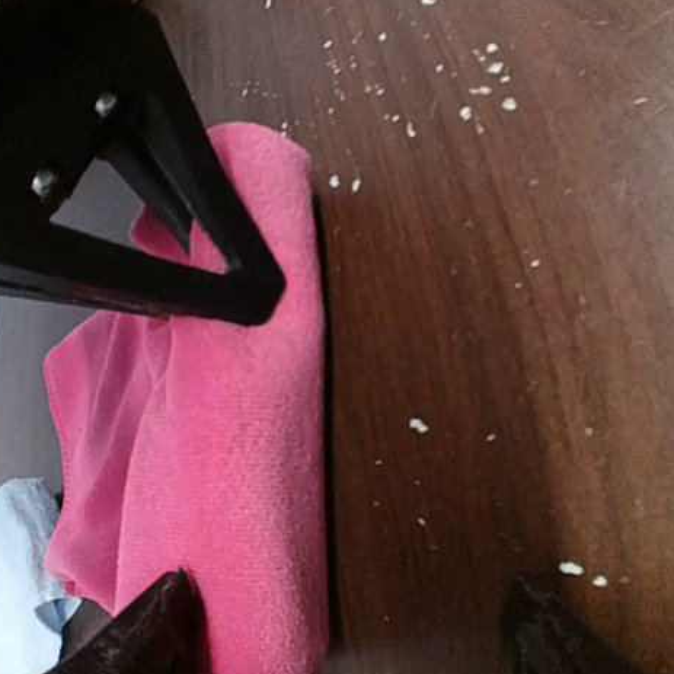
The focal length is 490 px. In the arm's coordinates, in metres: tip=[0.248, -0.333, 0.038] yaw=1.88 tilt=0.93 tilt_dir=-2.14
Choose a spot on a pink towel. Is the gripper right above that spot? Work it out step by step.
Pink towel: pixel (188, 418)
Spot straight below the gripper: (413, 581)
Error right in the image ≈ -0.029 m
Error up in the image ≈ 0.039 m
Image right, in the arm's axes = (cos(yaw), sin(yaw)) = (cos(1.88), sin(1.88)) = (-0.304, 0.953)
Image up, in the arm's axes = (-sin(yaw), cos(yaw)) = (-0.953, -0.304)
Move = error right × image right + error up × image up = -0.029 × (-0.304, 0.953) + 0.039 × (-0.953, -0.304) = (-0.028, -0.039) m
New position = tip + move = (0.248, -0.333) + (-0.028, -0.039) = (0.220, -0.372) m
Length of the move = √((-0.028)² + (-0.039)²) = 0.048 m
Lined up (within 0.02 m)? 0.048 ≥ 0.02, so no
